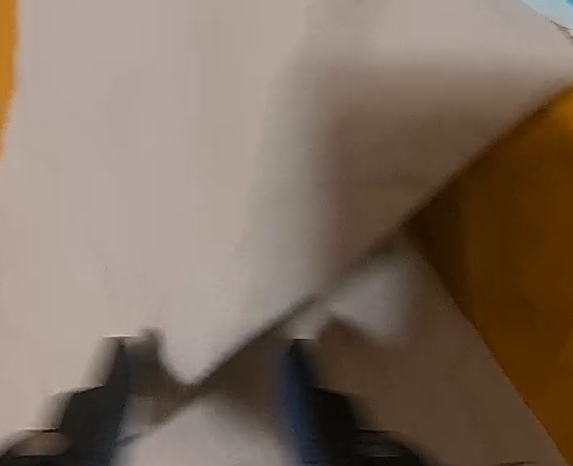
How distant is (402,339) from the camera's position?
132 mm

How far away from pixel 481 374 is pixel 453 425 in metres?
0.02

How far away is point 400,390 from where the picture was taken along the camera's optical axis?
0.13m

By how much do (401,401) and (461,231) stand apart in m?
0.05

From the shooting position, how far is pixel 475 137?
4.75 inches

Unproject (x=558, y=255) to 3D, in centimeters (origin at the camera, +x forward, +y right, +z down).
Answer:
(11.9, 7.5, 0.6)

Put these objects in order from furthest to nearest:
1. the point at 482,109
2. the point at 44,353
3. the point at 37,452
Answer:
the point at 44,353 > the point at 482,109 > the point at 37,452

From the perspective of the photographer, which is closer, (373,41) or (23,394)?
(373,41)

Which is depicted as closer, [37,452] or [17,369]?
[37,452]

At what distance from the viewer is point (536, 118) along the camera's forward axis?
120 millimetres

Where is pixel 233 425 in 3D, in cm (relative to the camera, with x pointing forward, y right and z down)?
(14.4, -1.5, 6.0)

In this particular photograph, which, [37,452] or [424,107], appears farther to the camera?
[424,107]

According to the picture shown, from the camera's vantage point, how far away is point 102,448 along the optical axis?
8.1 centimetres

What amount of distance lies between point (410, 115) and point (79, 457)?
0.11 metres

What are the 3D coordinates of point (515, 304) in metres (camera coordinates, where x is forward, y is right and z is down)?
(0.125, 0.064, 0.020)

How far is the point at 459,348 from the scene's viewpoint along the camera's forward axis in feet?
0.43

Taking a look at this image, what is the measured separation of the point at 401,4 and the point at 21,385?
19.2cm

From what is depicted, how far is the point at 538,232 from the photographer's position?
0.12m

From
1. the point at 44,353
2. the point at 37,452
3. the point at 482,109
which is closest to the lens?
the point at 37,452

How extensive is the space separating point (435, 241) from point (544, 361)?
0.156 feet

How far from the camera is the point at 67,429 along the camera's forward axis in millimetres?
82

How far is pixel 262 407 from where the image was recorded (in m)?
0.14

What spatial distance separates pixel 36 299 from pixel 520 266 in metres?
0.17
